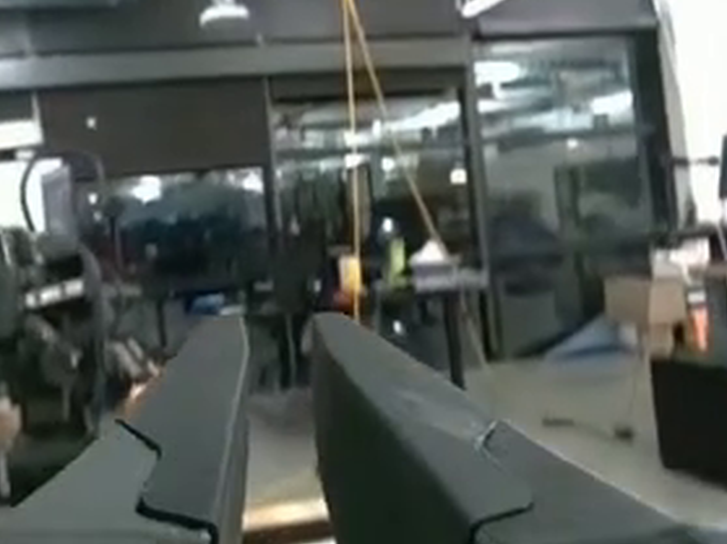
**Between the spot at 329,45 and the spot at 592,206, what's the distance?
A) 1.37 m
B) 1.95 m**
B

**dist the spot at 491,63 to the spot at 483,188?
A) 0.80 m
B) 0.44 m**
A

**If I'm looking through this camera, how far away is the spot at 506,381?
A) 5.40 m
B) 16.45 m
C) 7.83 m
D) 11.35 m**
A

**Depth to the spot at 329,45, please.
A) 7.81 m
B) 5.29 m**
B

**Tell me the distance between the camera and the spot at 32,123.
A) 4.82 m
B) 3.28 m
C) 2.23 m**
A

**In this picture, how far from the camera is the spot at 274,1?
A) 2.98 m
B) 5.21 m
C) 1.71 m
D) 0.98 m**
B

**Is the spot at 483,188 at less than 3 m from the camera?
A) No
B) Yes**
A

